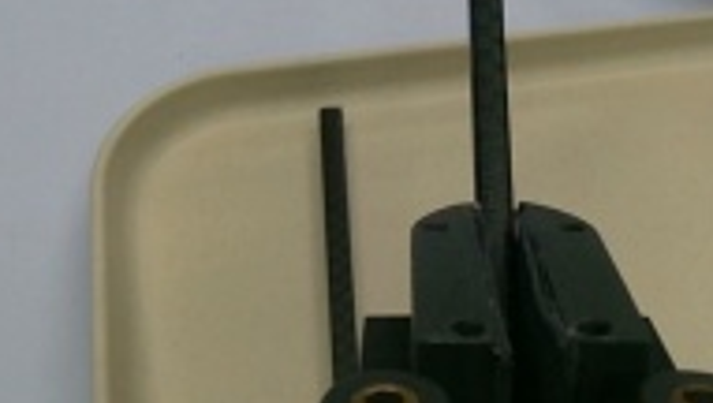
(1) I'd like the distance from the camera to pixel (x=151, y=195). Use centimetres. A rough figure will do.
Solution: Roughly 20 centimetres from the viewpoint.
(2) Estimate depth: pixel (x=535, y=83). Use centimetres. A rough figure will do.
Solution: 23 centimetres from the camera.
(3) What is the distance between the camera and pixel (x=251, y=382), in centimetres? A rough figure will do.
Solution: 17 centimetres.
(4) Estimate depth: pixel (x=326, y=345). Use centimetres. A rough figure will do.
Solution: 17 centimetres.
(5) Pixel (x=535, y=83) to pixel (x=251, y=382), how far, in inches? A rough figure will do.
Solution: ~5 inches
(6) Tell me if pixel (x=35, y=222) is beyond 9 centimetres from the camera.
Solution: Yes.
